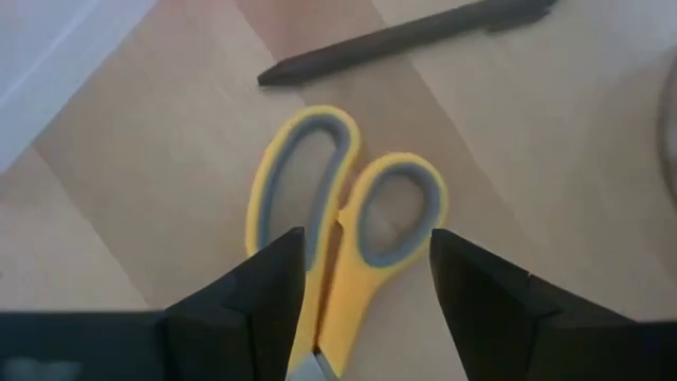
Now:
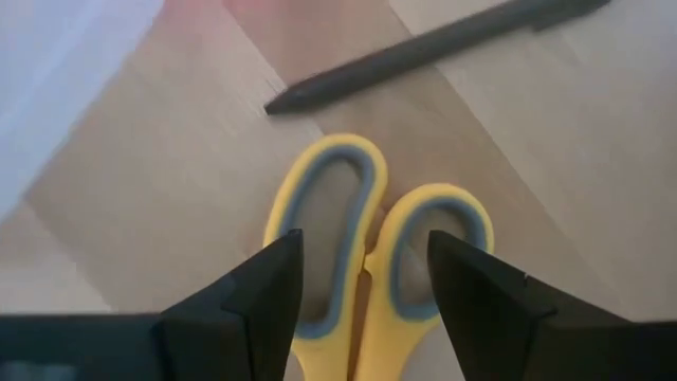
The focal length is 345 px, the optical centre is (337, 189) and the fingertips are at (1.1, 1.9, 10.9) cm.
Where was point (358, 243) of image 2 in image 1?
[332, 201]
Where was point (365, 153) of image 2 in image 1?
[341, 123]
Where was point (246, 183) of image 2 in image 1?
[237, 144]
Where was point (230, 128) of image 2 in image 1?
[225, 95]
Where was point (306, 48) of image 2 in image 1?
[296, 31]
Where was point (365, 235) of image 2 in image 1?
[338, 193]
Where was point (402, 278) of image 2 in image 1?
[369, 232]
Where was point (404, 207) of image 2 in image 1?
[372, 169]
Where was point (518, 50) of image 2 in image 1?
[475, 46]
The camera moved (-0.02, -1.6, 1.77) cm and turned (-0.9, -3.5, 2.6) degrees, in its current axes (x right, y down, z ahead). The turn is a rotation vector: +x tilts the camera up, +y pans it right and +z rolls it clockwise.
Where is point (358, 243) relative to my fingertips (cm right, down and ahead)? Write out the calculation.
Same point in image 1: (332, 201)
Lens distortion: small
With the camera's turn undone = (332, 201) rotated by (0.9, 3.5, -2.6) degrees = (354, 195)
Parallax in y = 195 - 243 = -48 px
Pixels from centre = 195 - 189 = 6 px
Depth = (focal length * move down - pixels from centre * move ahead) / parallax = (345 * (-1.6) - 6 * 1.77) / (-48) = (-552 - 10.62) / (-48) = -562.62 / (-48) = 11.7 cm
Right of the camera = (x - centre x) * depth / focal length = (358 - 337) * 11.7 / 345 = 0.7 cm
Down from the camera = (y - centre y) * depth / focal length = (243 - 189) * 11.7 / 345 = 1.8 cm
Offset = (right, down, depth) - fingertips = (0.7, 1.8, 11.7) - (1.1, 1.9, 10.9) = (-0.4, -0.1, 0.8) cm
Is that point where the fingertips would close? maybe
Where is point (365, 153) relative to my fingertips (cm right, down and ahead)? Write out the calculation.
Same point in image 1: (341, 123)
Lens distortion: small
With the camera's turn undone = (341, 123) rotated by (0.9, 3.5, -2.6) degrees = (359, 117)
Parallax in y = 117 - 153 = -36 px
Pixels from centre = 117 - 189 = -72 px
Depth = (focal length * move down - pixels from centre * move ahead) / parallax = (345 * (-1.6) - (-72) * 1.77) / (-36) = (-552 - (-127.44)) / (-36) = -424.56 / (-36) = 11.8 cm
Right of the camera = (x - centre x) * depth / focal length = (365 - 337) * 11.8 / 345 = 1.0 cm
Down from the camera = (y - centre y) * depth / focal length = (153 - 189) * 11.8 / 345 = -1.2 cm
Offset = (right, down, depth) - fingertips = (1.0, -1.2, 11.8) - (1.1, 1.9, 10.9) = (-0.1, -3.1, 0.9) cm
Is that point where the fingertips would close? no
